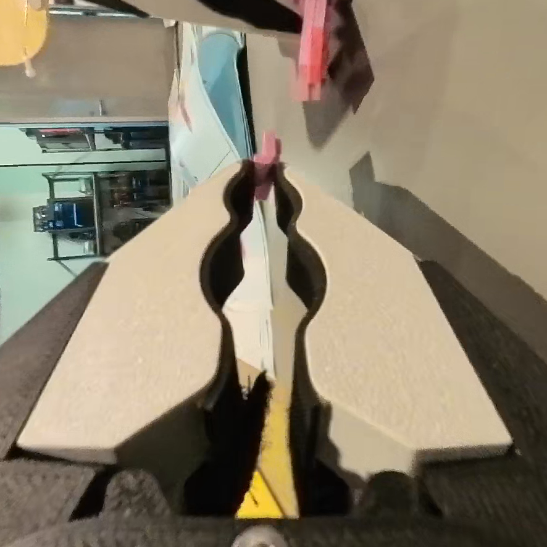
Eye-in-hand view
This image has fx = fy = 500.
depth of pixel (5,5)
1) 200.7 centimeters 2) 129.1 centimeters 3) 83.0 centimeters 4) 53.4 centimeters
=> 4
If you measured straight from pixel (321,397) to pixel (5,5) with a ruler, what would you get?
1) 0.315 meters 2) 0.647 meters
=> 2
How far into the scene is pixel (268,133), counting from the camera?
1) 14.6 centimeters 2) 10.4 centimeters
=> 1
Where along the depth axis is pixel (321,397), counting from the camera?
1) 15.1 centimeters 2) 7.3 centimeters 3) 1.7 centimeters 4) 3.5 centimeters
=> 2
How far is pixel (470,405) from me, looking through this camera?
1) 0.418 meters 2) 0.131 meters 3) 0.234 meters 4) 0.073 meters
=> 4
